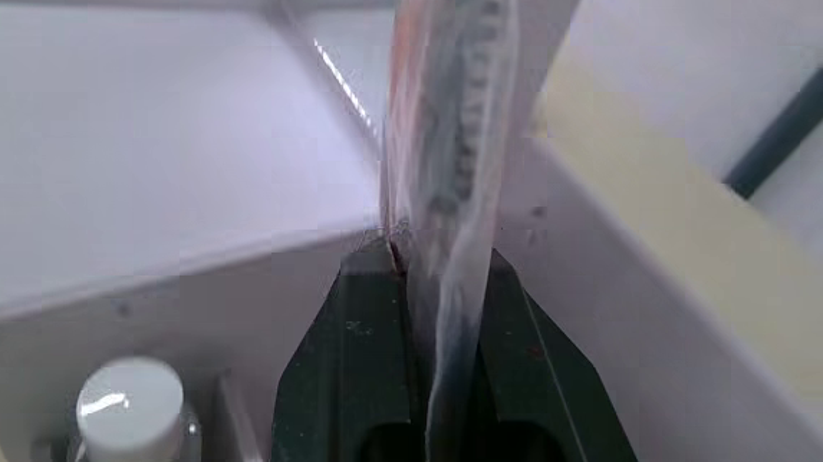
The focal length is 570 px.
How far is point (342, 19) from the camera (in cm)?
26.2
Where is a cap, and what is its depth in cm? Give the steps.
Location: (128, 406)
Opposite edges: (76, 421), (181, 421)
Apparent size = 181 - 76 = 105 px
Physical size ≈ 2.3 cm
Depth = focal length · physical size / apparent size = 570 · 2.3 / 105 = 12.5 cm
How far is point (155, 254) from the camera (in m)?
0.146
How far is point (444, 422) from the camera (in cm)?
6.4
